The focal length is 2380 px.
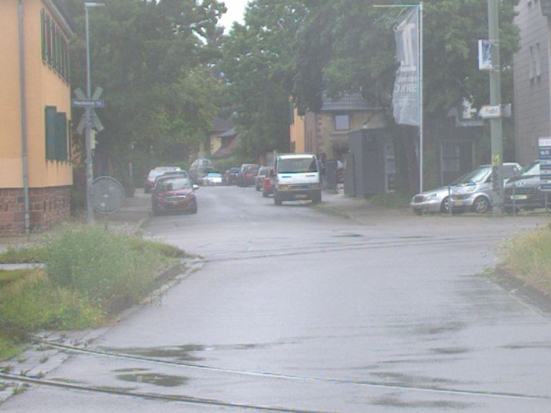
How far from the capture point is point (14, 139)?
6537 cm

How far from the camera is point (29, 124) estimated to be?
214 ft

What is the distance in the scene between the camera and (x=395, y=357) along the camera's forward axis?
1868cm

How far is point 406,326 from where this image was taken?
2217 cm

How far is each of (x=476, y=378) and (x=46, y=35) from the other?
4977 centimetres

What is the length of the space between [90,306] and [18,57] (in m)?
42.9

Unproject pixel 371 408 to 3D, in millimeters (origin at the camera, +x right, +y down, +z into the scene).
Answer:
(583, 1218, 14491)

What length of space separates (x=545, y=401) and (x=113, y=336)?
285 inches

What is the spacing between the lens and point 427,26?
262 feet

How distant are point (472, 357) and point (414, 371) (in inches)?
67.0

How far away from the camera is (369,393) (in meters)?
15.5

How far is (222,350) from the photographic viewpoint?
779 inches

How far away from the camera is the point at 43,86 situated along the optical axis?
215 feet

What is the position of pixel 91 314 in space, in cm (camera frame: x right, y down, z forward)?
(-177, 103, 2307)

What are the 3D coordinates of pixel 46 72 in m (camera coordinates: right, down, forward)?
(-6.20, -3.62, 65.35)

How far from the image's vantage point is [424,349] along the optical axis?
19433 millimetres

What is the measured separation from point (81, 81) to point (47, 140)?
33.1 ft

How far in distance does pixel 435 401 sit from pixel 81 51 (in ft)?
201
